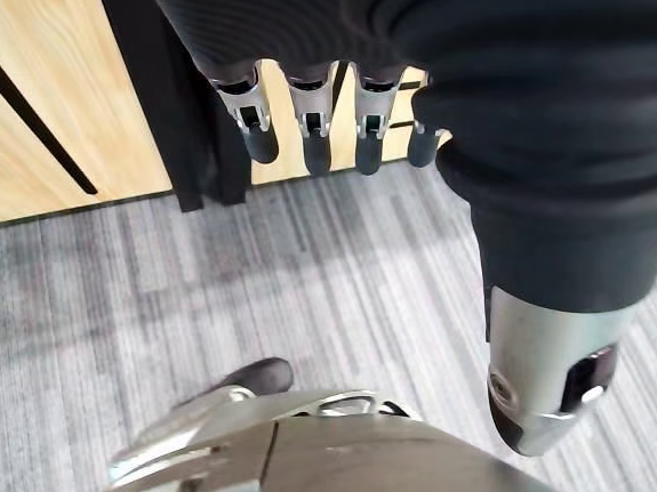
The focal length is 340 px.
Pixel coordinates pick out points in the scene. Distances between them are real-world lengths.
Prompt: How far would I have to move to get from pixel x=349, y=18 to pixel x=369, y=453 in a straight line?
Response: About 13.4 cm

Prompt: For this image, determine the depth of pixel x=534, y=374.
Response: About 9.2 cm

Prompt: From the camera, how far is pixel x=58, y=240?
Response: About 62.5 cm

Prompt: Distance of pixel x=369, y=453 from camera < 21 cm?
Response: Yep

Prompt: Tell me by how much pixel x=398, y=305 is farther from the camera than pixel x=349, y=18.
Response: About 61.2 cm

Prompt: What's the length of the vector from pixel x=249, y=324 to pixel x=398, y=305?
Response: About 28.6 cm

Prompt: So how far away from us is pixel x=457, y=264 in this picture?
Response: About 73.6 cm

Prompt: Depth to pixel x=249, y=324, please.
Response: About 62.2 cm

